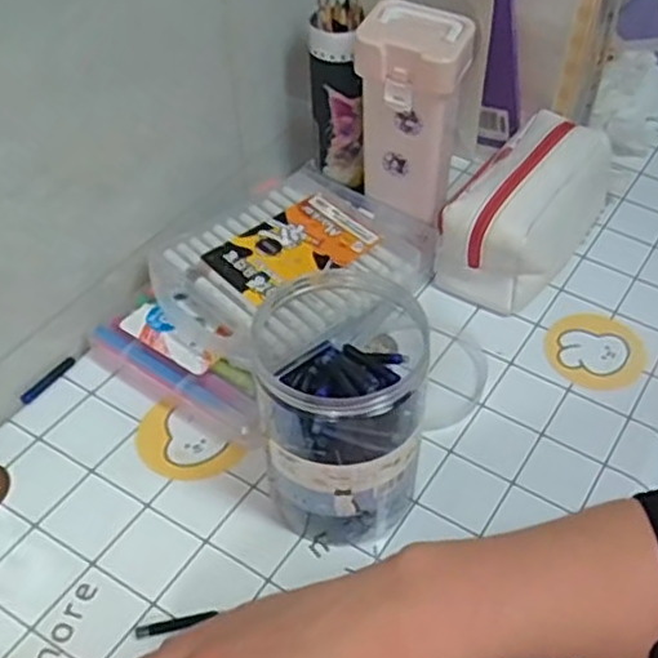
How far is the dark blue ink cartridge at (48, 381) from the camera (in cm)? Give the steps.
Edge pixels: (21, 403), (75, 358)
Physical size ≈ 5.1 cm
Size in pixels = sqrt((75 - 21)^2 + (403 - 358)^2) = 70 px
Focal length ≈ 800 px
Distance = focal length * physical size / size in pixels = 800 * 5.1 / 70 = 58.3 cm
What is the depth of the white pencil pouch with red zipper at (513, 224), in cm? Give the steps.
Edge pixels: (603, 132), (451, 292)
Physical size ≈ 18.8 cm
Size in pixels = sqrt((603 - 451)^2 + (292 - 132)^2) = 221 px
Distance = focal length * physical size / size in pixels = 800 * 18.8 / 221 = 68.1 cm
